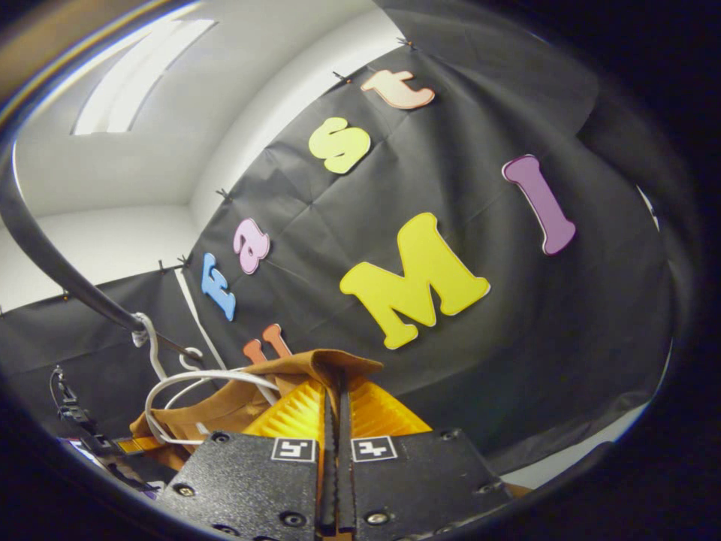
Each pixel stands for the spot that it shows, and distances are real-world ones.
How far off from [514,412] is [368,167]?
0.995m

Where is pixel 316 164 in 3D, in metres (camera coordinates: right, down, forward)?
(-0.151, -0.441, 0.796)

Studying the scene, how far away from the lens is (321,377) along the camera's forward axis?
0.115m

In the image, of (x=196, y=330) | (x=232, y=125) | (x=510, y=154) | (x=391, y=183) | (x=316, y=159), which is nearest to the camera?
(x=510, y=154)

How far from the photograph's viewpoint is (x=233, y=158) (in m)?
1.649

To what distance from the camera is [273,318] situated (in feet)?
2.797

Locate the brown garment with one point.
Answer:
(303, 365)

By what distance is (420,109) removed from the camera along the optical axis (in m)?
0.592

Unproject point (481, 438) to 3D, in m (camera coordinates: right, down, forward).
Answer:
(0.431, 0.628, 0.548)

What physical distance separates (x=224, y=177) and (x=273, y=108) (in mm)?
803

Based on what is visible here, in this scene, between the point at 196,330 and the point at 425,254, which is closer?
the point at 425,254

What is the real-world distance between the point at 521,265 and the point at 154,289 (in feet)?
4.995

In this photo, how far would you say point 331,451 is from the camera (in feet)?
0.206

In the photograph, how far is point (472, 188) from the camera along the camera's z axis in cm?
55.3

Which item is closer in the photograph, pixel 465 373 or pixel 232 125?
pixel 465 373

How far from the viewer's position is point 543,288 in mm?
489

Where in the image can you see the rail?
(55, 255)

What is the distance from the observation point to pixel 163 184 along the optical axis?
164.6 centimetres

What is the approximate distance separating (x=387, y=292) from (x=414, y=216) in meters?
0.245
